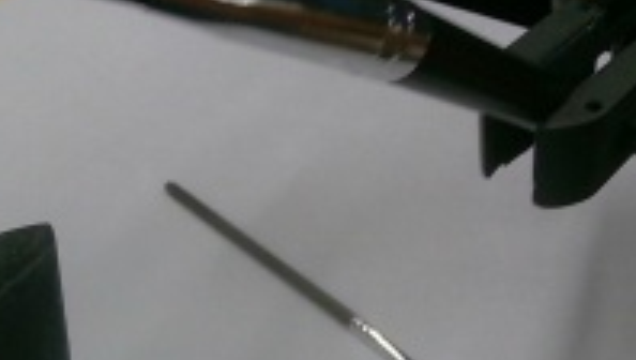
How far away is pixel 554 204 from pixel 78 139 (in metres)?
0.267

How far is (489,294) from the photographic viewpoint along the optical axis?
29.3 centimetres

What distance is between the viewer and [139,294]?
271 millimetres

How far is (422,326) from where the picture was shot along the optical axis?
0.900 feet

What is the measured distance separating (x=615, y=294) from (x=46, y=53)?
0.338 metres

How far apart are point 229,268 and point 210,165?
7.3cm

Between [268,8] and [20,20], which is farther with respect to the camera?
[20,20]

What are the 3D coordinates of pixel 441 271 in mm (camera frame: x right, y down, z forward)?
(53, 40, 301)

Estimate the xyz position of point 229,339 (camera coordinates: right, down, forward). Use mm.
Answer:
(-33, 60, 258)

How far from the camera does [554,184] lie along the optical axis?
0.457ft

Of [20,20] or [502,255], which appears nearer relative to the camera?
[502,255]

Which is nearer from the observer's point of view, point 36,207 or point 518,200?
point 36,207

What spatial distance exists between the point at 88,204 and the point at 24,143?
0.060 m

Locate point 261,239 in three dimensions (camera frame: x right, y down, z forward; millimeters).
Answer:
(-25, 26, 304)

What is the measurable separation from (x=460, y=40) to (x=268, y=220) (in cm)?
21.5

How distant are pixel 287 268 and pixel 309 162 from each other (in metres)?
0.081

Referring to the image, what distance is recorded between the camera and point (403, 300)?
0.935 feet

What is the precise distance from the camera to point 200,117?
1.238 ft

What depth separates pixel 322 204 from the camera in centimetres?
33.0

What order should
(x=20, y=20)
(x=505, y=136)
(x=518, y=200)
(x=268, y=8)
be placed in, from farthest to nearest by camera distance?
(x=20, y=20), (x=518, y=200), (x=505, y=136), (x=268, y=8)

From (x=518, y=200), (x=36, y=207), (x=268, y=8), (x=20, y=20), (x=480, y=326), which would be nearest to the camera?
(x=268, y=8)

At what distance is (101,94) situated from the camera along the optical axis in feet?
1.260

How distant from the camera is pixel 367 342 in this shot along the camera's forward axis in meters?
0.265
